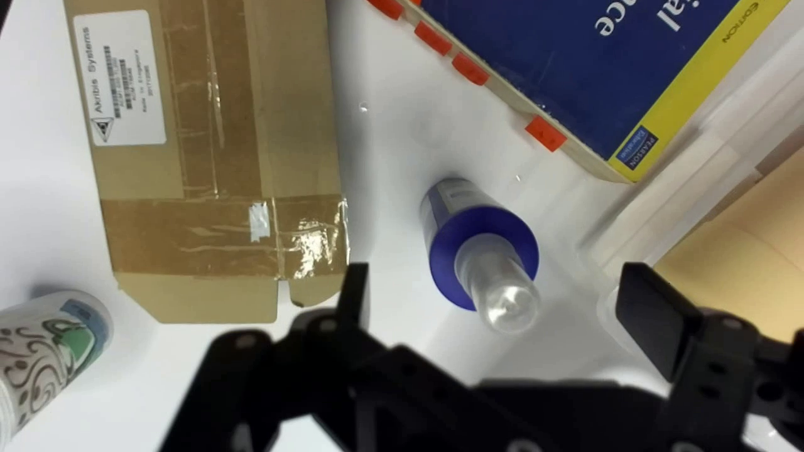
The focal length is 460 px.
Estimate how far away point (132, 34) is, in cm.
26.7
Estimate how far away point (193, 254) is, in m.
0.290
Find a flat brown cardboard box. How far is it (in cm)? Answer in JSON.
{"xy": [219, 157], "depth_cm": 27.5}
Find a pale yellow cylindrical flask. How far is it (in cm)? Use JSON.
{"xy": [754, 245], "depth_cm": 28.6}
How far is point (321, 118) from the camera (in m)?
0.272
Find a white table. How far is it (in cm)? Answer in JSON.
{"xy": [396, 250], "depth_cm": 35.3}
